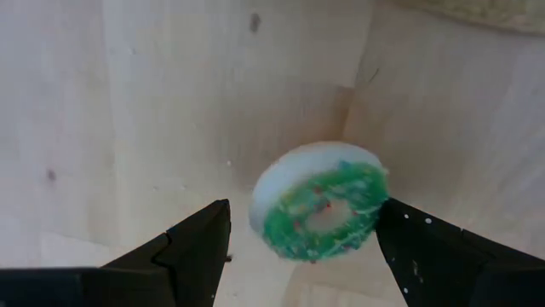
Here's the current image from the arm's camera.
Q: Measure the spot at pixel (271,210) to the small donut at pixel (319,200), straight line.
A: roughly 1.7 cm
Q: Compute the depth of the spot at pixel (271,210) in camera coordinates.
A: roughly 9.4 cm
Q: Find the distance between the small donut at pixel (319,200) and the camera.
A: roughly 9.1 cm
